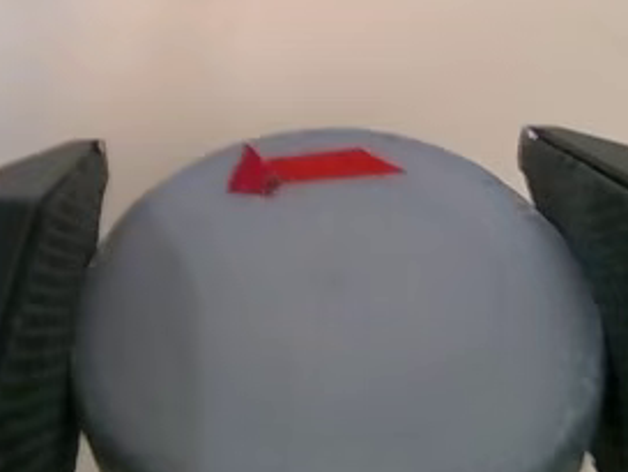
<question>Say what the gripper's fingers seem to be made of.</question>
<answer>They look like they're made of dark plastic or rubber.</answer>
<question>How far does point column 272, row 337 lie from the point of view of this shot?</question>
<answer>It's 3.1in away.</answer>
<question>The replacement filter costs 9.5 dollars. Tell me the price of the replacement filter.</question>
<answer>9.5 dollars</answer>
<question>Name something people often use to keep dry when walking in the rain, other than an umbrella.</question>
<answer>People often wear a raincoat to keep dry in the rain.</answer>
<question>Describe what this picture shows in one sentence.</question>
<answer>A rounded grey object with a red arrow on it sits between two dark gripper fingers, against a plain pale background.</answer>
